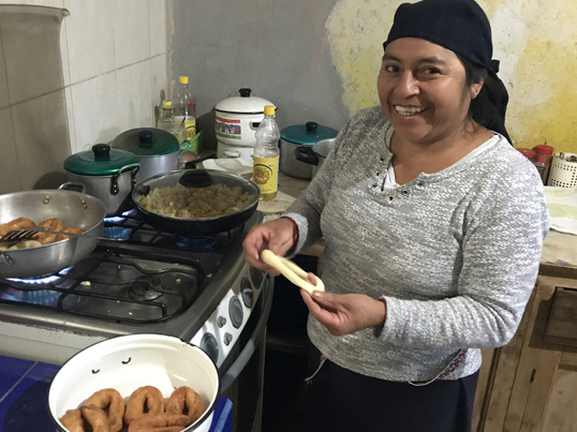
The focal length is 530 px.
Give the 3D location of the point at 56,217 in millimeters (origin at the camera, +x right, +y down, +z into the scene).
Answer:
(-530, 2, 1203)

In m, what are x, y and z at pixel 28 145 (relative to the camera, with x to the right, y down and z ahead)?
(-0.63, -0.17, 1.28)

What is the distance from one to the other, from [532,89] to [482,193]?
3.76 ft

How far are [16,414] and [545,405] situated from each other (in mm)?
1372

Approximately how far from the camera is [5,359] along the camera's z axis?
0.94 m

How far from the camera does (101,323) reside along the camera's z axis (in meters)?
0.93

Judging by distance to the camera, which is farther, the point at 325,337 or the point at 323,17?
the point at 323,17

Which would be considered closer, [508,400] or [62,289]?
[62,289]

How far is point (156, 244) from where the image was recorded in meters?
1.24

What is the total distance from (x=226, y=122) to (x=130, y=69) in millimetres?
369

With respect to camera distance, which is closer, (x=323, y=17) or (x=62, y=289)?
(x=62, y=289)

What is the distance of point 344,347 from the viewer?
3.70ft

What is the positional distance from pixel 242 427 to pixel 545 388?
850 millimetres

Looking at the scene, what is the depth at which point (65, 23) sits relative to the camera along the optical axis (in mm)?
1360

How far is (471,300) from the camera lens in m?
0.92

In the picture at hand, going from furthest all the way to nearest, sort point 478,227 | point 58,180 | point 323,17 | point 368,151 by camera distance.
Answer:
point 323,17, point 58,180, point 368,151, point 478,227

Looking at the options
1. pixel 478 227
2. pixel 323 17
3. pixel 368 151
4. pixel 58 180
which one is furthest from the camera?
pixel 323 17

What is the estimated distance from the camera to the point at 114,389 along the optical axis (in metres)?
0.84

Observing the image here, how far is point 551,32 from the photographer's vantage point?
1777mm

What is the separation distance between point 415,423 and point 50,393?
753 millimetres

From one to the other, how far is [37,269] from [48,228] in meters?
0.10

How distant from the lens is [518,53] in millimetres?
1824

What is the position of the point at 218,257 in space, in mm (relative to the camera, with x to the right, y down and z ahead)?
(-160, 95, 1205)
